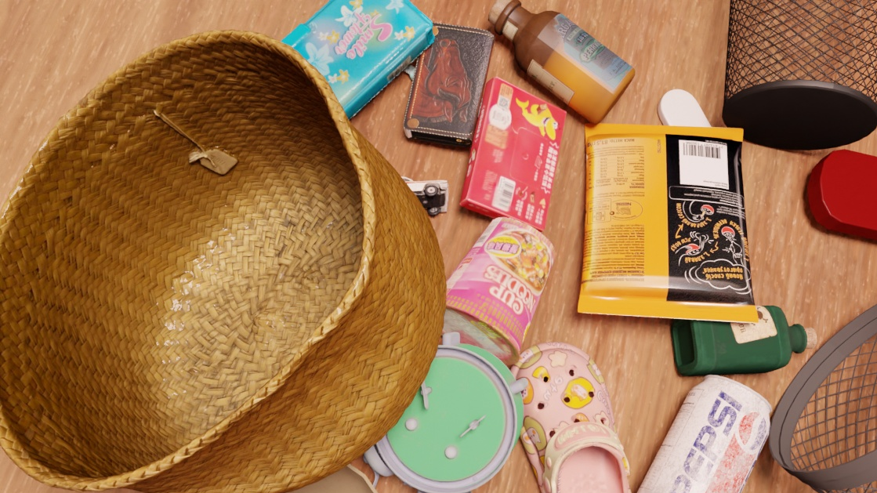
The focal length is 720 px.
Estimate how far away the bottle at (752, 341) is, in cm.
68.8
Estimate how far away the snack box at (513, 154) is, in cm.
70.5
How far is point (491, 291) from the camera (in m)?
0.606
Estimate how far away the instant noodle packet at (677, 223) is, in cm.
69.7
